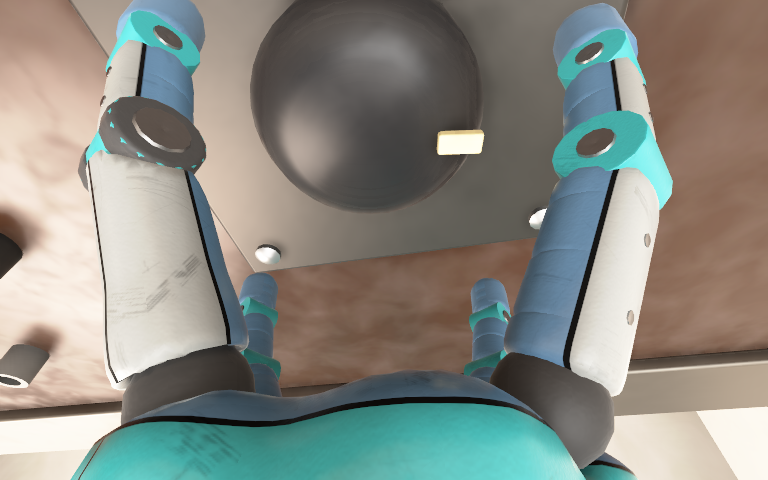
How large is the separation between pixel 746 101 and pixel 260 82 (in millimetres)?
219

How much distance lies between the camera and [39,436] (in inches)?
18.15

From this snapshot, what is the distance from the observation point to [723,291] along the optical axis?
26.6cm

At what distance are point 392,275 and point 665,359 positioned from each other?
0.293 m

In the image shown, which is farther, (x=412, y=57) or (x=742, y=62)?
(x=742, y=62)

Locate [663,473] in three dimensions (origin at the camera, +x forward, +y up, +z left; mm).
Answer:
(2174, -1464, -1753)

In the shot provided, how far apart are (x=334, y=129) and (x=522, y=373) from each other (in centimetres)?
10.2

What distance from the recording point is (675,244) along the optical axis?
231 millimetres

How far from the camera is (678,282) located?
258 mm

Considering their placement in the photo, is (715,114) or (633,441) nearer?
(715,114)

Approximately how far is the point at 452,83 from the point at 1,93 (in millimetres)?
207

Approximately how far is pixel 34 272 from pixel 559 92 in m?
0.355

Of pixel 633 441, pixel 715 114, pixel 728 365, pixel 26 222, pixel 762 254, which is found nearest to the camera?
pixel 715 114

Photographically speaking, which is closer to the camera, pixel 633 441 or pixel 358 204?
pixel 358 204

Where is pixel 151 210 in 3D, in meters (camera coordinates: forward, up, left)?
(0.050, 0.004, 0.033)

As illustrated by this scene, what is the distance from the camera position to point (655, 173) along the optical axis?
0.185 ft

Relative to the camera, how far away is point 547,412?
42 mm

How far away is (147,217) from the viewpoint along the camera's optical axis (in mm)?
49

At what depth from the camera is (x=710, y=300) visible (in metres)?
0.274

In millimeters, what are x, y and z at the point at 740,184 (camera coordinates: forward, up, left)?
(197, 32, -203)

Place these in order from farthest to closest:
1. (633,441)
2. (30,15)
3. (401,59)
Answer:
(633,441)
(30,15)
(401,59)

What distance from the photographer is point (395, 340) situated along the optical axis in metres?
0.317

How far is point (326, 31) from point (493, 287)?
11.7 cm
